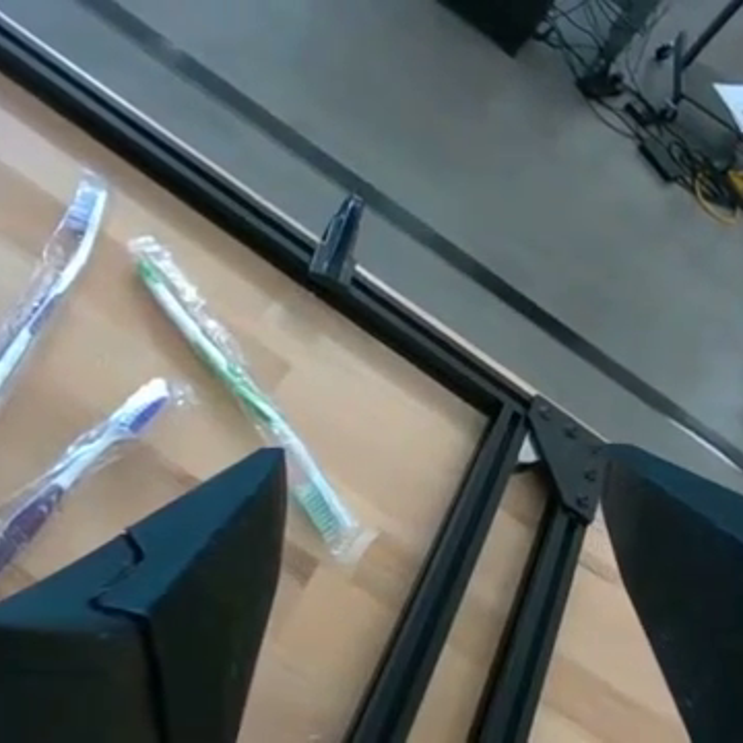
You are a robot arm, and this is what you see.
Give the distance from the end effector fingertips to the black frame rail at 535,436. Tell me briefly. About 0.305m straight-line.
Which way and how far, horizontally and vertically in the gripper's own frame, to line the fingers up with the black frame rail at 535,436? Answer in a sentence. To center the black frame rail at 535,436 on the tool axis, the gripper moves 0.072m right and 0.126m down.
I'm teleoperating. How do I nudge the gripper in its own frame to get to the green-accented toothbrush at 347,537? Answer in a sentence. It's 0.035m left, 0.143m down and 0.189m forward in the gripper's frame.
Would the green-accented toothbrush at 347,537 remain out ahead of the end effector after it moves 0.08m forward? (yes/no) Yes.
